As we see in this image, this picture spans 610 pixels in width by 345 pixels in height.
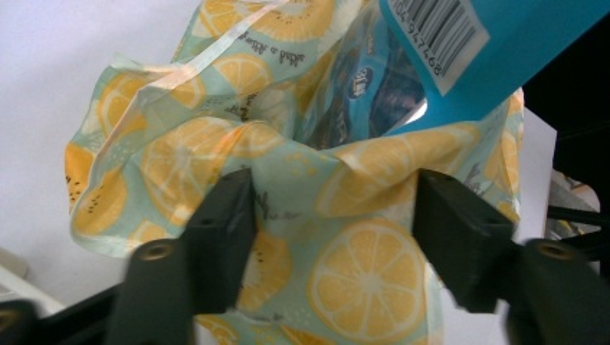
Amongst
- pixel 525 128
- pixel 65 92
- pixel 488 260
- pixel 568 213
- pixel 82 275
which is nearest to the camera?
pixel 488 260

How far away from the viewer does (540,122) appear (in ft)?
1.27

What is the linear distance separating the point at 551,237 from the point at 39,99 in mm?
1814

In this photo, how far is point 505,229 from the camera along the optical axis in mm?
67

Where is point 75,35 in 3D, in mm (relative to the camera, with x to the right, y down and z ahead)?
(-168, -101, 226)

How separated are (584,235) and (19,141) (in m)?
1.65

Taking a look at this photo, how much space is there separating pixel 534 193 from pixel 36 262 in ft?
1.39

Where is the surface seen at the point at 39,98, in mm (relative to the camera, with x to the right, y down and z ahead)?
(-169, -48, 197)

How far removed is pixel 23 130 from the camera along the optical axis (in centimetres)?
18.6

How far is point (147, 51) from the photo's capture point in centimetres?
24.0

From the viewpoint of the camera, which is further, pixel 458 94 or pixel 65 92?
pixel 65 92

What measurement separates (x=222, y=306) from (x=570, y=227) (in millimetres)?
1814

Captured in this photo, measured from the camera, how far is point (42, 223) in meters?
0.17

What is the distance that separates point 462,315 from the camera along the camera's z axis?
0.23m

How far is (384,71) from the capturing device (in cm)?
12.5

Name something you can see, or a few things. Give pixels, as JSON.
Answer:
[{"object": "pouch", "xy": [491, 35]}, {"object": "bag", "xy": [360, 278]}]

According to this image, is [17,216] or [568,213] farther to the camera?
[568,213]

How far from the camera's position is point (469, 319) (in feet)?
0.76
